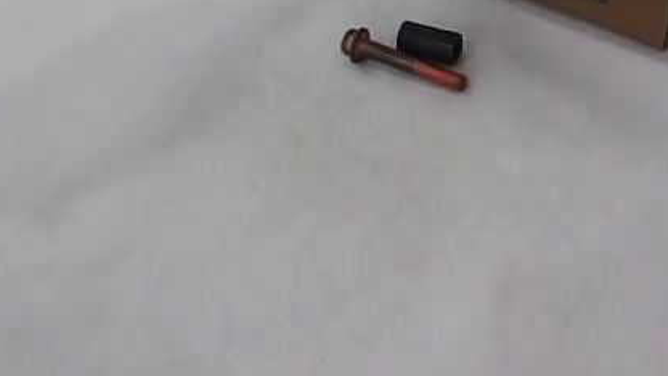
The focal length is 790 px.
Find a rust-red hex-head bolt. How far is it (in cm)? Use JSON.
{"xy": [360, 49], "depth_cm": 44.2}
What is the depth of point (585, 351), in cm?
36.0
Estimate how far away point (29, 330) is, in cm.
40.6
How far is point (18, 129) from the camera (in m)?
0.47
